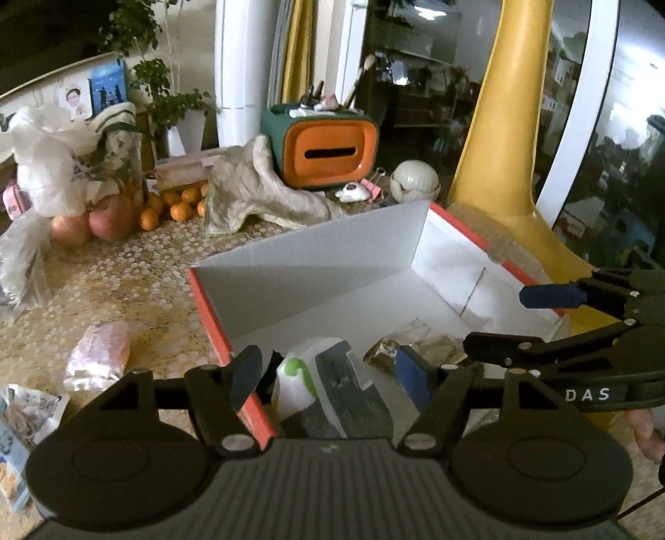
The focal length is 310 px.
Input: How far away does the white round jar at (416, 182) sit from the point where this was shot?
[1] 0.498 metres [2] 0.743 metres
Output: 1
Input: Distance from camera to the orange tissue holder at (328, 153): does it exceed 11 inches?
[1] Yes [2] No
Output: 1
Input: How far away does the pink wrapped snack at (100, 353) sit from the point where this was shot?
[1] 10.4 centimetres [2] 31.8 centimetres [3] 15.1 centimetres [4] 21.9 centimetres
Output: 4
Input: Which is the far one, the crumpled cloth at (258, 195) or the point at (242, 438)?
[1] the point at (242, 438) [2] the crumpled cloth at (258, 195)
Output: 2
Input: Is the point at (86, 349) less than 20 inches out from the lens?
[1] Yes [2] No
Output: 1
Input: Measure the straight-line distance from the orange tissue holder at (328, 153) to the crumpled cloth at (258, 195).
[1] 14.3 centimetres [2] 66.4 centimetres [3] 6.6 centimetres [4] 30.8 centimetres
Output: 1
